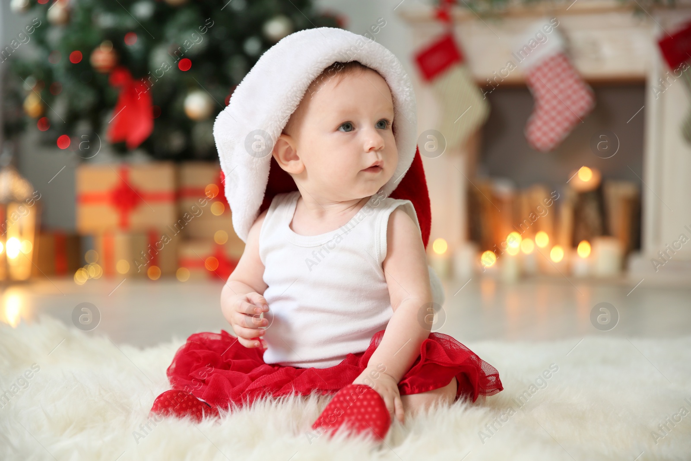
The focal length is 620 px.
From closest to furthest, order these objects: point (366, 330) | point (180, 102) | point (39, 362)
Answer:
point (366, 330), point (39, 362), point (180, 102)

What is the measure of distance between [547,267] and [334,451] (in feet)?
7.49

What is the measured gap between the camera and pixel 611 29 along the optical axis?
8.38 ft

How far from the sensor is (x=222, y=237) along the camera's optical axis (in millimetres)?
2512

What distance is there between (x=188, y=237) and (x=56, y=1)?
1041mm

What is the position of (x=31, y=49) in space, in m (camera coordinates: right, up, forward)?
(-1.53, 0.88, 3.03)

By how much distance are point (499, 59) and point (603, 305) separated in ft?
4.05

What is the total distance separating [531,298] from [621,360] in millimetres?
978

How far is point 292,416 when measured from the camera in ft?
2.40

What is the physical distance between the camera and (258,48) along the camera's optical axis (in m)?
2.44

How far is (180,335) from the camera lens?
145 cm

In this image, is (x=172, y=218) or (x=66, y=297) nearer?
(x=66, y=297)

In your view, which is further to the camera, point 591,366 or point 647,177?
point 647,177

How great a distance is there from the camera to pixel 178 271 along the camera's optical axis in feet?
8.25

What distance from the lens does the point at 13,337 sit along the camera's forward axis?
3.55ft

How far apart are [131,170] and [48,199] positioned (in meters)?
0.93

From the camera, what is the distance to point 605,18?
255 cm

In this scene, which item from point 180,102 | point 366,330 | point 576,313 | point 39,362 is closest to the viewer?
point 366,330

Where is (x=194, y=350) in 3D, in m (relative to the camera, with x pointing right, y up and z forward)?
(-0.23, -0.18, 0.93)

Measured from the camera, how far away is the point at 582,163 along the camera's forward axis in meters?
2.80

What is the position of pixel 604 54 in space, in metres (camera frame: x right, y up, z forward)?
(1.08, 0.73, 2.58)

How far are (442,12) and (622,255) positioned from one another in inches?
51.3
